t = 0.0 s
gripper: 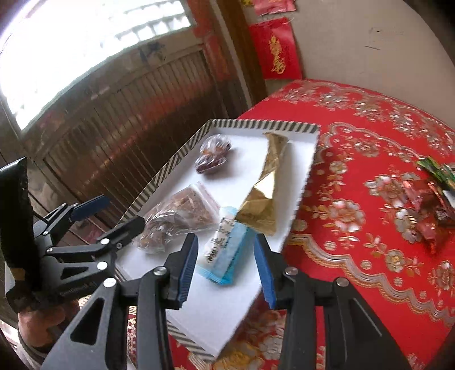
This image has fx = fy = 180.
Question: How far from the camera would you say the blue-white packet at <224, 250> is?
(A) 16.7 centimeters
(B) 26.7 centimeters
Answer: A

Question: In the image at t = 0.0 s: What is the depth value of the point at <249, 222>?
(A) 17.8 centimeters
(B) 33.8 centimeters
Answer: A

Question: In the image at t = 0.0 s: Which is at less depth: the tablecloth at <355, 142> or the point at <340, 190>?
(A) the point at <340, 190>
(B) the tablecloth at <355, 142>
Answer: A

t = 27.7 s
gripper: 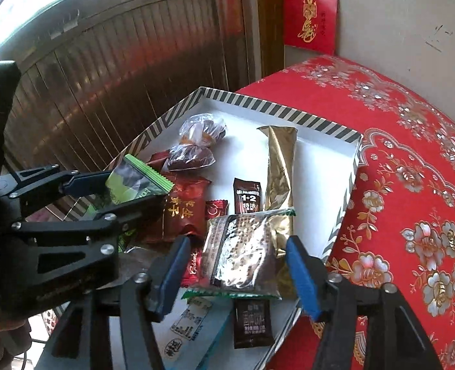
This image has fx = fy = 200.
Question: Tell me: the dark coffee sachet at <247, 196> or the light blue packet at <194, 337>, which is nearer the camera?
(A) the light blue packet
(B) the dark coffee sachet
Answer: A

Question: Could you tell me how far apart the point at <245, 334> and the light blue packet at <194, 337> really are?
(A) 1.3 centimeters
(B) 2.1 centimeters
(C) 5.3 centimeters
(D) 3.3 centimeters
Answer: D

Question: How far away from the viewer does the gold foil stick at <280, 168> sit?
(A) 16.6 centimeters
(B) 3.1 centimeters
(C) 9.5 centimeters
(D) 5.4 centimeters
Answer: A

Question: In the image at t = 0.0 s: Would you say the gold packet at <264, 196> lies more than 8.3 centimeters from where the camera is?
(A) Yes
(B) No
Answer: A

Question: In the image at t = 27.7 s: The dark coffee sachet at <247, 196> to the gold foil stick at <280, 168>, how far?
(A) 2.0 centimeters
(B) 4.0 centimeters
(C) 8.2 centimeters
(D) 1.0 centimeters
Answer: B

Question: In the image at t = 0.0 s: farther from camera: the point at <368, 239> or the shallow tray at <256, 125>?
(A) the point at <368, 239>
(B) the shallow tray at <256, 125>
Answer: B

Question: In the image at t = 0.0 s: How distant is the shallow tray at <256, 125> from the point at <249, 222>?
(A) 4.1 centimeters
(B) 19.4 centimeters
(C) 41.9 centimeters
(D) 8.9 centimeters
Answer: B

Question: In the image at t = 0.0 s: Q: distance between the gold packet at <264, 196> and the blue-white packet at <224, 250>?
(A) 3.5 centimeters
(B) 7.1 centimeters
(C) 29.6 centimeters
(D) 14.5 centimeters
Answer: B

